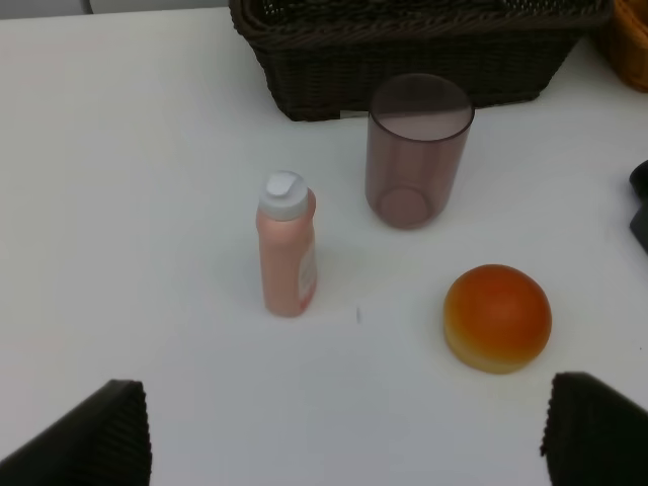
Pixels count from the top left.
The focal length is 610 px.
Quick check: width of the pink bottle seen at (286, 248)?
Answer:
3.4cm
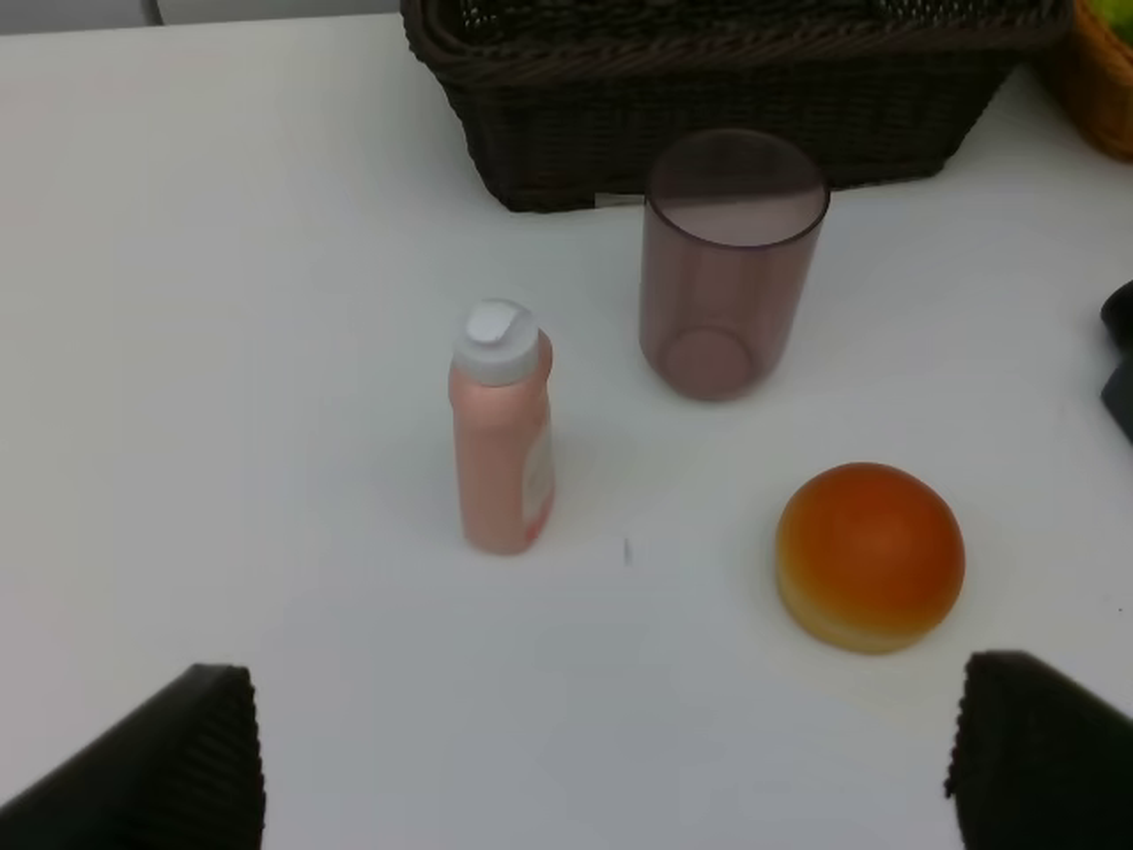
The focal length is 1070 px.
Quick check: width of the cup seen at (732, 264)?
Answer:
6.4cm
